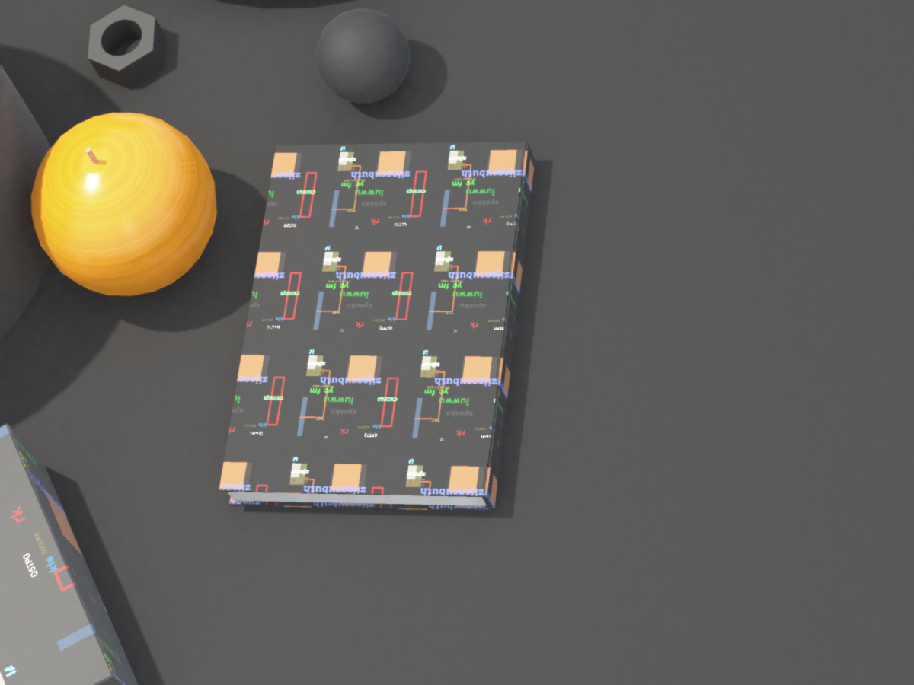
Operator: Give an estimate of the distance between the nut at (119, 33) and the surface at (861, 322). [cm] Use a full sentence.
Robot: From the nut at (119, 33) to the surface at (861, 322) it is 38.6 centimetres.
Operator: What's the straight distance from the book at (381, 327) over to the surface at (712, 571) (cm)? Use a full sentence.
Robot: The real-world distance between the book at (381, 327) and the surface at (712, 571) is approximately 18.2 centimetres.
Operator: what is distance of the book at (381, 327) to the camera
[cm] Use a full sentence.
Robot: The book at (381, 327) lies at roughly 112.2 centimetres from the camera.
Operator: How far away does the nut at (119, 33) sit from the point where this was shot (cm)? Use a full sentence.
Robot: The nut at (119, 33) appears at a camera distance of 123.5 centimetres.
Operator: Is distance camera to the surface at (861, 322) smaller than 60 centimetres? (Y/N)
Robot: N
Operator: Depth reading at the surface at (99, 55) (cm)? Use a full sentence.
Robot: The surface at (99, 55) lies at roughly 122.0 centimetres from the camera.
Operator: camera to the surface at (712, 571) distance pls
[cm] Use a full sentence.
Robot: The camera sees the surface at (712, 571) at a depth of 105.5 centimetres.
